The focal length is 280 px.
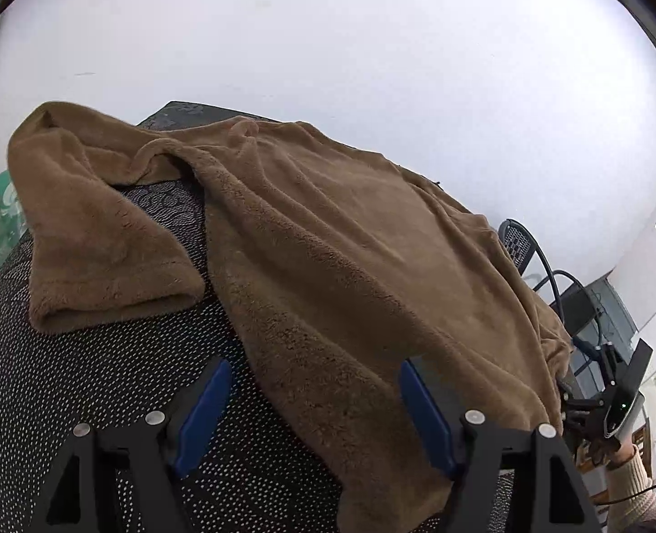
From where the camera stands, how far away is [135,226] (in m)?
0.138

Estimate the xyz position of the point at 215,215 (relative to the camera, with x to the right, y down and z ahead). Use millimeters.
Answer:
(-89, -41, 208)

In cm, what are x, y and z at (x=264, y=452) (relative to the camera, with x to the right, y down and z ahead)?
(-3.0, 8.9, 11.0)

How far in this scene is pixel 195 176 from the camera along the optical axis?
22.9 cm

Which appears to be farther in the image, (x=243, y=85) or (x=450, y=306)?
(x=243, y=85)

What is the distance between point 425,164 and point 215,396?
32.22 inches

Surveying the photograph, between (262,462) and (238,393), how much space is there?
0.039m

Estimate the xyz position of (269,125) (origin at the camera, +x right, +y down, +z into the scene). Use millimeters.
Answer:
(-95, -235, 413)

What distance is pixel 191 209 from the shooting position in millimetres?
221

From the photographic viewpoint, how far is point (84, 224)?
11.9cm

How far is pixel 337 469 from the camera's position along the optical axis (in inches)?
4.35

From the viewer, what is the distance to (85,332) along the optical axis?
0.104m

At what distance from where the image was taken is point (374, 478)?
108 millimetres

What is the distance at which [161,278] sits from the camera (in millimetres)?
137

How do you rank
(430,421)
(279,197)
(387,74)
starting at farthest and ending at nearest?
1. (387,74)
2. (279,197)
3. (430,421)

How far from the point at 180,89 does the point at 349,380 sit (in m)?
0.670

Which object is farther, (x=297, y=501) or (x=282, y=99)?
(x=282, y=99)

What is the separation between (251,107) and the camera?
55.2cm

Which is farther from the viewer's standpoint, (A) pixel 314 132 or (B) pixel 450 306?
(A) pixel 314 132

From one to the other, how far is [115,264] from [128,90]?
24.10 inches

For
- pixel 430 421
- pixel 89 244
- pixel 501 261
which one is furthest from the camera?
pixel 501 261

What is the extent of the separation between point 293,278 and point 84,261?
5.27 inches

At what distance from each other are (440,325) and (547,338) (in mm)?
269
